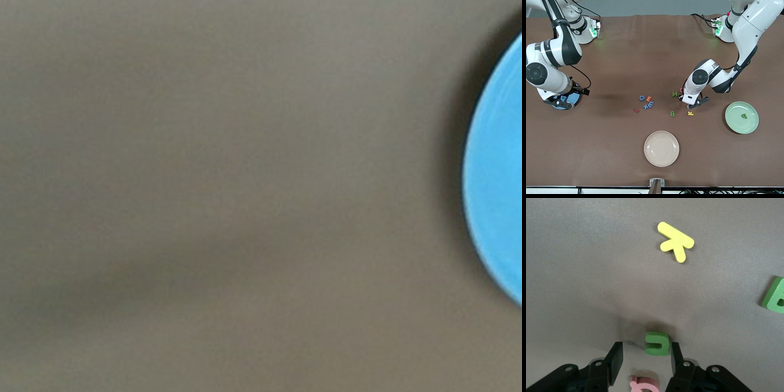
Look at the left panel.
estimated depth of the point at (270,28) - 13.4 inches.
the point at (384,62) depth - 13.7 inches.
estimated depth of the point at (286,139) - 14.1 inches.
distance camera to the point at (235,280) - 15.0 inches.
range to the point at (94,319) - 15.2 inches.
3D distance between the point at (384,62) and the point at (72,44) - 5.7 inches.
the point at (72,44) range from camera - 13.3 inches.
the point at (403,374) observed depth - 16.0 inches.
